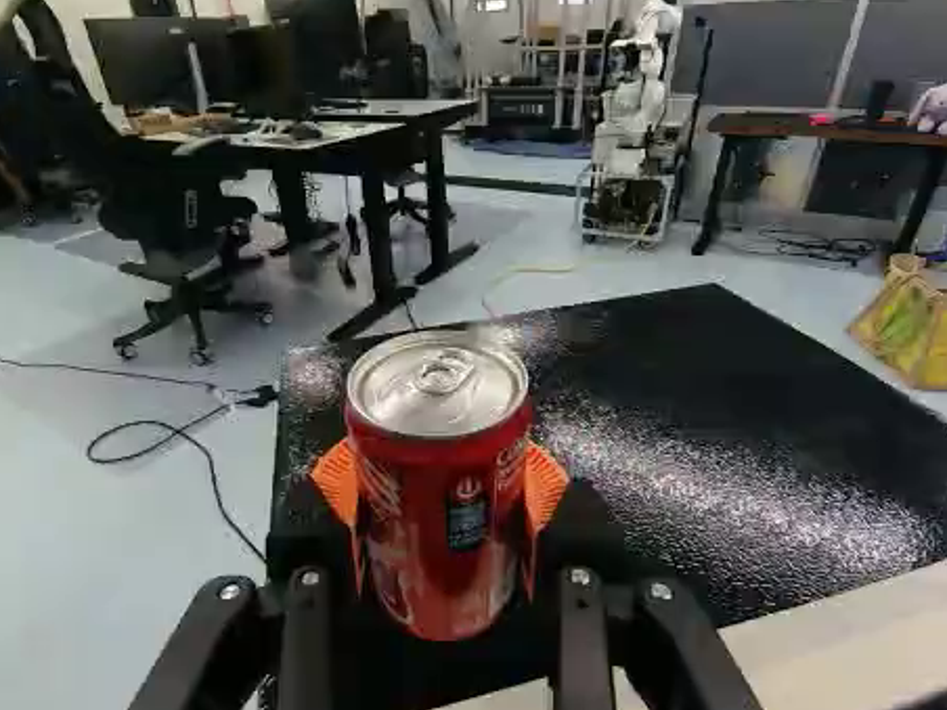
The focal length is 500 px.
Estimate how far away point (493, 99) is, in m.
5.758
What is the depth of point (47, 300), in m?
2.592
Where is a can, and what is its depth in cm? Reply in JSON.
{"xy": [441, 533], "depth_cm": 15.2}
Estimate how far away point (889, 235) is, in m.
2.657
